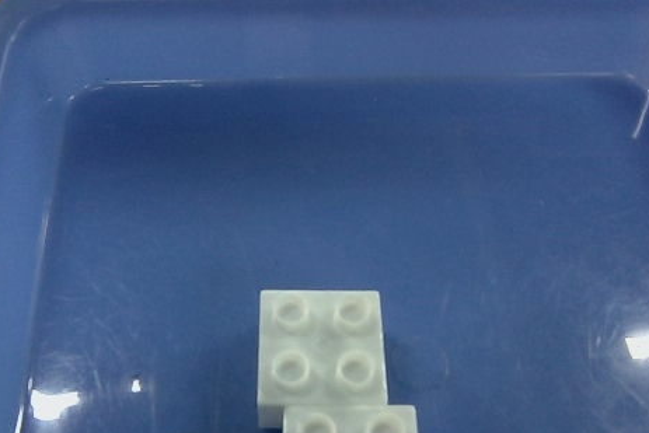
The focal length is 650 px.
which way does the blue tray near (x=503, y=150) move in the image to get to the block near (x=320, y=335), up or down?
down
Is the block near (x=320, y=335) narrow enough to go between the gripper's fingers at their full opening of 6.1cm? (Y/N)
Y
Seen from the wrist camera, is moving the blue tray near (x=503, y=150) toward the block near (x=320, y=335) a move to the right or to the left?
left
